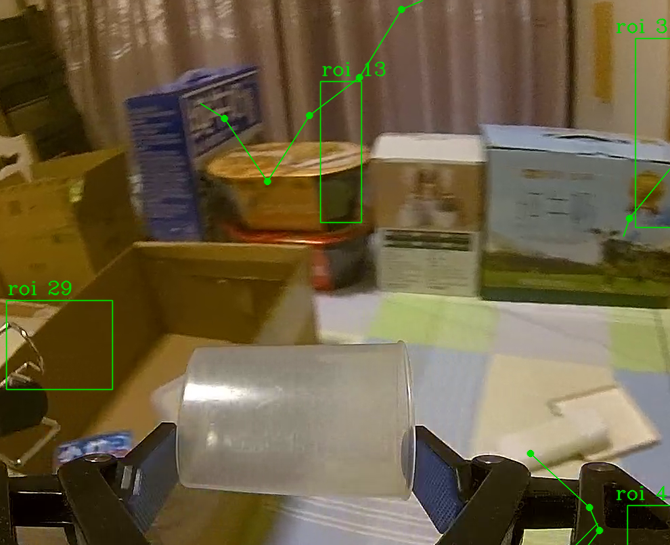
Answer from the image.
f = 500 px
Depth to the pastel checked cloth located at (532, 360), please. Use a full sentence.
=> The camera depth at the pastel checked cloth located at (532, 360) is 524 mm.
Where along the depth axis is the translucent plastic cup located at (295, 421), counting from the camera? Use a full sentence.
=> The translucent plastic cup located at (295, 421) appears at a camera distance of 126 mm.
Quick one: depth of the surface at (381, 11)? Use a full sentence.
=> Relative to the camera, the surface at (381, 11) sits at a depth of 1422 mm.
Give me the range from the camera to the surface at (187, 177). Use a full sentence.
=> The surface at (187, 177) appears at a camera distance of 631 mm.
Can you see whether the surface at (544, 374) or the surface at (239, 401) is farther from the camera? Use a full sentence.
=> Of the surface at (544, 374) and the surface at (239, 401), the more distant from the viewpoint is the surface at (544, 374).
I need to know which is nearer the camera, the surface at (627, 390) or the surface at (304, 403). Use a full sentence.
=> Measured from the camera, the closer of the surface at (627, 390) and the surface at (304, 403) is the surface at (304, 403).
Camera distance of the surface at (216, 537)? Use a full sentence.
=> Measured from the camera, the surface at (216, 537) is 308 mm away.
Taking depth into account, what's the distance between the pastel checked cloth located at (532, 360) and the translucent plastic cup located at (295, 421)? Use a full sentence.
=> Going straight from the pastel checked cloth located at (532, 360) to the translucent plastic cup located at (295, 421) covers 463 mm.
